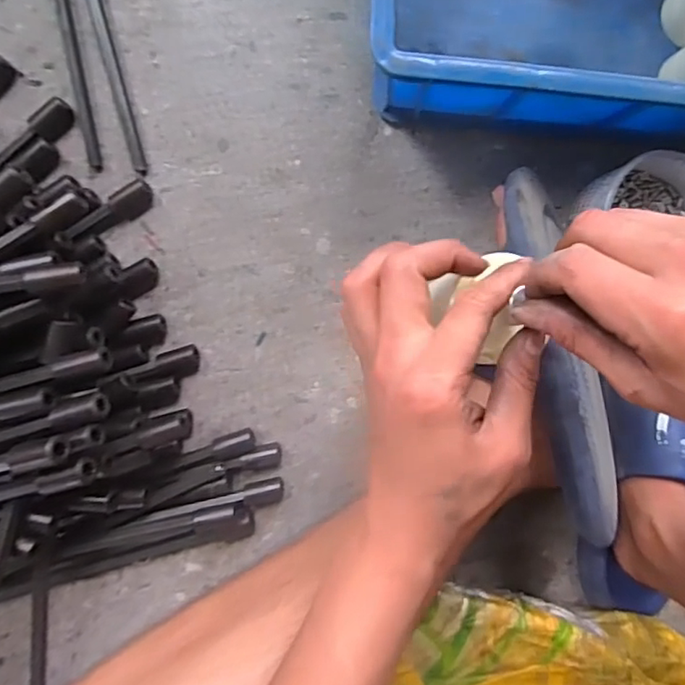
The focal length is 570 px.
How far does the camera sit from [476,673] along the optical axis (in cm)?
43.7

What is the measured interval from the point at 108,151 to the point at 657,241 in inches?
17.52

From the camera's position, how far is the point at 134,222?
0.500m

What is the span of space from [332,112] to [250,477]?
318mm

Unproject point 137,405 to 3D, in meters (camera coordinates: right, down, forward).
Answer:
(-0.154, 0.044, 0.506)

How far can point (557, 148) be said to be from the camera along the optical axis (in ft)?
1.496

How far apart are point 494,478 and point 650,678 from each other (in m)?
0.320

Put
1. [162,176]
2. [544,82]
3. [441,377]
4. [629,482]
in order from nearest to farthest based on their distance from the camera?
[441,377], [544,82], [629,482], [162,176]

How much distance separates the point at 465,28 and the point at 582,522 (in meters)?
0.414

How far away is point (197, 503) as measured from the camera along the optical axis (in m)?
0.518

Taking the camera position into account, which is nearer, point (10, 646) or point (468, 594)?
point (468, 594)

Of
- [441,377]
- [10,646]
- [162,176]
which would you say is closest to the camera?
[441,377]

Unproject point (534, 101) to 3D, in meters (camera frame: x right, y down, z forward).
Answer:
(0.145, -0.183, 0.388)

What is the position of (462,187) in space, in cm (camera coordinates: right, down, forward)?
(10.7, -13.8, 47.6)

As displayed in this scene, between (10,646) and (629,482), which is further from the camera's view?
(10,646)

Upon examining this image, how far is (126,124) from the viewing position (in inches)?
19.16

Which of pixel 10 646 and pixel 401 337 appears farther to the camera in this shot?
pixel 10 646

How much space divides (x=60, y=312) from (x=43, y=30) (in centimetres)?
23.4

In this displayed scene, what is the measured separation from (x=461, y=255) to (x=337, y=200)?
9.38 inches

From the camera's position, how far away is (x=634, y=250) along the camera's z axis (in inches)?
7.82

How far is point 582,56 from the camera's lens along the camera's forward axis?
17.64 inches

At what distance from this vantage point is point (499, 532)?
1.693 ft

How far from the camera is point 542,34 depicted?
1.480 ft
